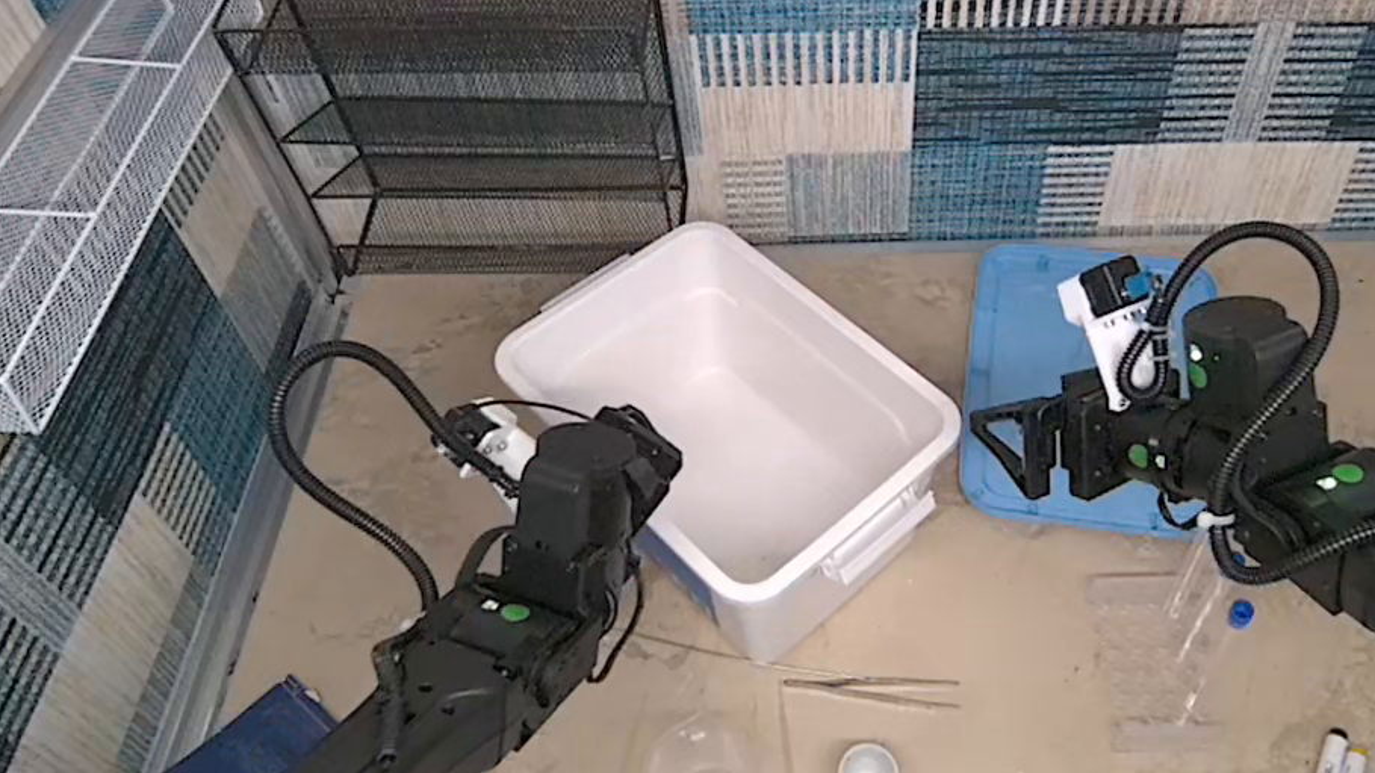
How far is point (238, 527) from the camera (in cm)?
107.3
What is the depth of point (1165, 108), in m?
1.167
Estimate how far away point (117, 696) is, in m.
0.895
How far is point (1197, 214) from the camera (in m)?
1.271
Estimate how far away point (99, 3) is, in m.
0.876
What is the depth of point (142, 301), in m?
0.948
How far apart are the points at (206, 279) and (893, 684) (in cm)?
71.6
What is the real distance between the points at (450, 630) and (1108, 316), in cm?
43.0
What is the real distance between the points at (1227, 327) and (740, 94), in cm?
63.2
